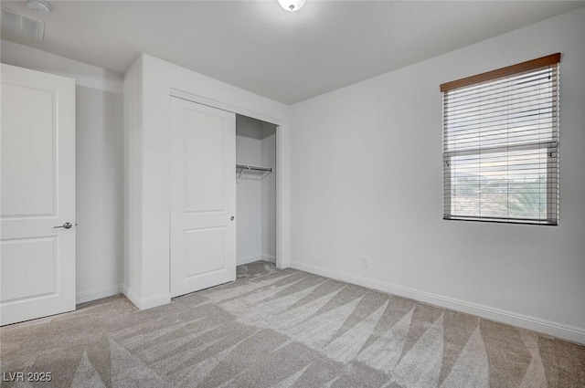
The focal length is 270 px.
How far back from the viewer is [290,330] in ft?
7.68

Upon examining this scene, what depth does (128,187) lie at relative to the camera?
315cm

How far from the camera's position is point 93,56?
2859mm

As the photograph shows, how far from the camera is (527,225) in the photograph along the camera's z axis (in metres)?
2.37

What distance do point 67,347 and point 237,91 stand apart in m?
3.20

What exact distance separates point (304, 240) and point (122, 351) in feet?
8.80

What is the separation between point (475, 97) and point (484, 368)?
2371mm

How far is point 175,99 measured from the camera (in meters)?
3.09

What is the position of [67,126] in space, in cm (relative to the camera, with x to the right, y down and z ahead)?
(-225, -68, 269)

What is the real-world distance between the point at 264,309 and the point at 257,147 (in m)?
2.98

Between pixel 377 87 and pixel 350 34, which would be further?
pixel 377 87

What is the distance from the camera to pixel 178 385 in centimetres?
165

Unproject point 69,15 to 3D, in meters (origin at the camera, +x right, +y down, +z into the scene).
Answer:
(-1.84, -1.48, 2.21)

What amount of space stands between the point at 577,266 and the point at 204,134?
12.6 feet

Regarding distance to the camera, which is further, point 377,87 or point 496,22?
point 377,87

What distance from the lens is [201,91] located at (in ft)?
10.8

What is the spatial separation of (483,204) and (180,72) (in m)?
3.52

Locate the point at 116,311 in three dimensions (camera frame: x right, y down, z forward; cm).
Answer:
(-177, 118, 270)

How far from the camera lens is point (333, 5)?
2.12m

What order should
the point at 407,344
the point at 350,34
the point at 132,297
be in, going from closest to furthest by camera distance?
the point at 407,344
the point at 350,34
the point at 132,297

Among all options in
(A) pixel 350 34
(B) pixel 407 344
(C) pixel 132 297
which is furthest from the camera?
(C) pixel 132 297

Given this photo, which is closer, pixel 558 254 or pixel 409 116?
pixel 558 254

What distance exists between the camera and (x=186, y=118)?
10.5ft
